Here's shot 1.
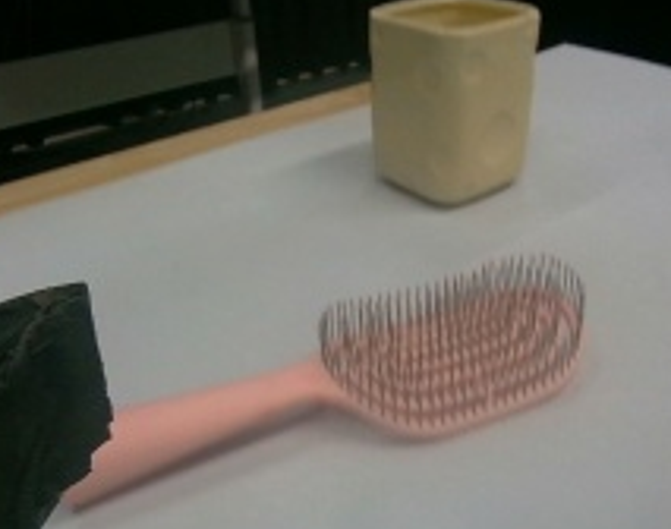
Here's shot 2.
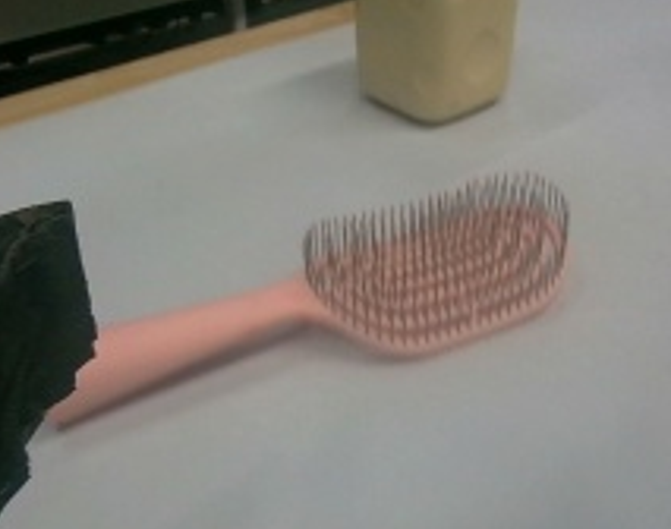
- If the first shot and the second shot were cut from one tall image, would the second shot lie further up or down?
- Down.
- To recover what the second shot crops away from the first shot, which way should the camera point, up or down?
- Up.
